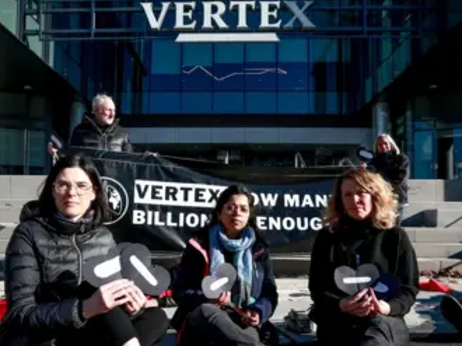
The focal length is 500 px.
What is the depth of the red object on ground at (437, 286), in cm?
568.2
